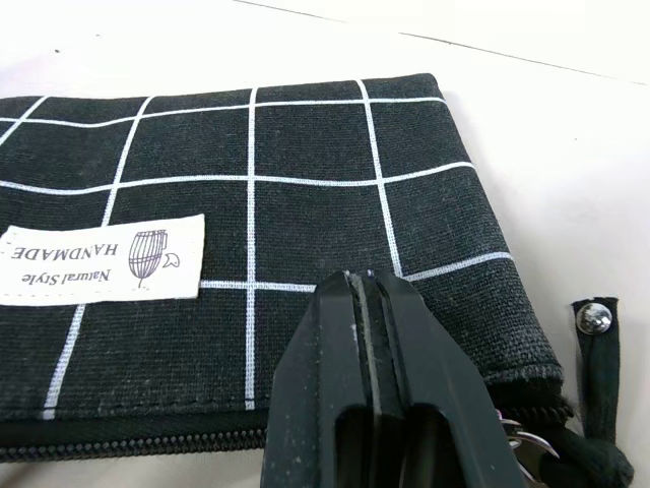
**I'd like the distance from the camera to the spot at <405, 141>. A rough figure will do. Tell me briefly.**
The spot at <405, 141> lies at roughly 13 cm from the camera.

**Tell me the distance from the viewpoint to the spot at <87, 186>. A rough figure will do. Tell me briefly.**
The spot at <87, 186> sits 12 cm from the camera.

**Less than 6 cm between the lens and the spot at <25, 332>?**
no

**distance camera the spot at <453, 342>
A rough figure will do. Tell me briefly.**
The spot at <453, 342> is at a depth of 7 cm.

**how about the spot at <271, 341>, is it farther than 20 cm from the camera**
no

